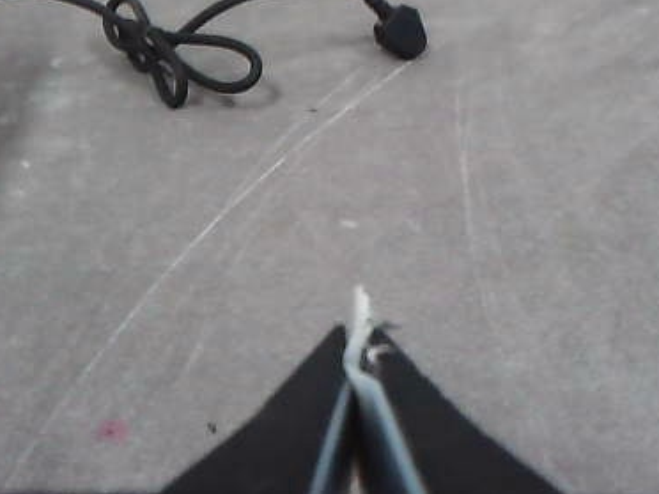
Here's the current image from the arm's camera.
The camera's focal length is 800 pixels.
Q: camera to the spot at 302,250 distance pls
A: Roughly 0.38 m
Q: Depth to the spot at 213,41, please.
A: Roughly 0.49 m
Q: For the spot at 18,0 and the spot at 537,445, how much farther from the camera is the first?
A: Roughly 0.35 m
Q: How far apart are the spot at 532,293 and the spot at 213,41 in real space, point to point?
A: Roughly 0.26 m
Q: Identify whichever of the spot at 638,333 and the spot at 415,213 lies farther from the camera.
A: The spot at 415,213
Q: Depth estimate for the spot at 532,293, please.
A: Roughly 0.36 m
